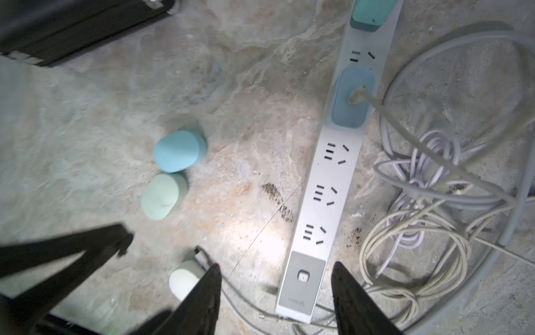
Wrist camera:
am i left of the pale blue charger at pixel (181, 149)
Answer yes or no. No
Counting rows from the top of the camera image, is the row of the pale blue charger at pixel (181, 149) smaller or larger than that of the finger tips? Smaller
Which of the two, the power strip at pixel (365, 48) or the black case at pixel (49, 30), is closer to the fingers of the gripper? The power strip
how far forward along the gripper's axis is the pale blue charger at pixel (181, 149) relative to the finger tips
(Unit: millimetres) Approximately 138 millimeters
